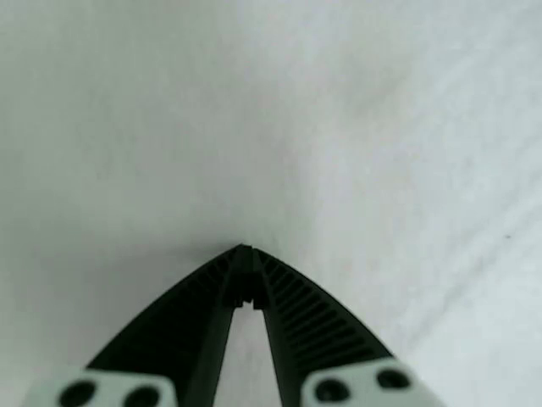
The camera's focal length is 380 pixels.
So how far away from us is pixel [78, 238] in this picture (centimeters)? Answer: 12 centimeters
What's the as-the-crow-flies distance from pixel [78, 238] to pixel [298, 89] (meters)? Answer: 0.08 meters
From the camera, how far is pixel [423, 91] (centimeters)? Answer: 11 centimeters
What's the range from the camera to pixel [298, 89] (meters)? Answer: 0.11 meters
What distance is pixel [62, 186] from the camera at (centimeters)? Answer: 12 centimeters
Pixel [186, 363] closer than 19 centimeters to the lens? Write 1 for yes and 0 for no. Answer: 1
